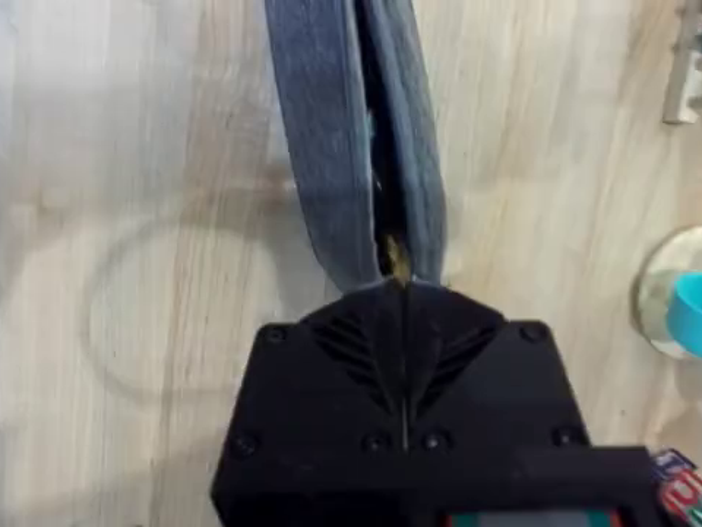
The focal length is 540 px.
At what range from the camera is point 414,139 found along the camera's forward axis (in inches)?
9.63

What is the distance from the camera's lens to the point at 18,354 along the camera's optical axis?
33.5cm

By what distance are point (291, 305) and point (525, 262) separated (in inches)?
6.36

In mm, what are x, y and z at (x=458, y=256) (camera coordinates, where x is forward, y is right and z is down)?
(355, 73, -4)

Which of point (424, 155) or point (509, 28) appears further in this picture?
point (509, 28)

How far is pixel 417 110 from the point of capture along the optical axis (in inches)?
10.04

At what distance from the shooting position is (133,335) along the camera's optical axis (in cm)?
34.1

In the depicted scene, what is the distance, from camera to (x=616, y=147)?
35.5 cm

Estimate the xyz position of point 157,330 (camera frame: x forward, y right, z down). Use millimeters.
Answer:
(342, -118, 41)

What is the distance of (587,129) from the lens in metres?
0.350

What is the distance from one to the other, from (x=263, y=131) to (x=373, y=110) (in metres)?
0.099

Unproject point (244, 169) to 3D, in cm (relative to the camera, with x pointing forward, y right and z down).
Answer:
(33.0, -6.3, -5.7)

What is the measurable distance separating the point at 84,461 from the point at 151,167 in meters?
0.189

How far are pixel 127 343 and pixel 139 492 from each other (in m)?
0.100

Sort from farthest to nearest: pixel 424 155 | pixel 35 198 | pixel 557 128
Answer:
1. pixel 557 128
2. pixel 35 198
3. pixel 424 155

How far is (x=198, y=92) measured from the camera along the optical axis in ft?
1.047

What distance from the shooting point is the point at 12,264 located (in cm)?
32.5

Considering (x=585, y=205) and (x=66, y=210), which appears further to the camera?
(x=585, y=205)

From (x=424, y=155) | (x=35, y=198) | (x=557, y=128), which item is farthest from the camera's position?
(x=557, y=128)

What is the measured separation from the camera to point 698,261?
0.369m

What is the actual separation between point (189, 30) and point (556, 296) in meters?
0.290

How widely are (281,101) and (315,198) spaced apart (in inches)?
2.26

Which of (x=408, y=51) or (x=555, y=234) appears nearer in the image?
(x=408, y=51)
